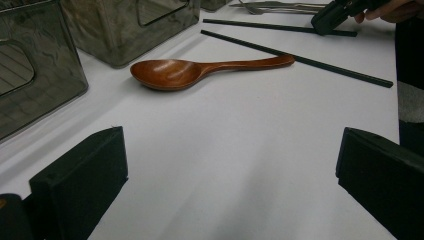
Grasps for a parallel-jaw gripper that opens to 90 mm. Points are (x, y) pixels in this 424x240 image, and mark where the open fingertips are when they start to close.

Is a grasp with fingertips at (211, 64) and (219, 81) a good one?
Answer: Yes

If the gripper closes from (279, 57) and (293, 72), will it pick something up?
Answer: No

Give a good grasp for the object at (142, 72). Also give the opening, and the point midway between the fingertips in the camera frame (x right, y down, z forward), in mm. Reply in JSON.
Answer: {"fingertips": [[200, 58], [216, 93]], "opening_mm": 58, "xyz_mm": [-4, -47, 224]}

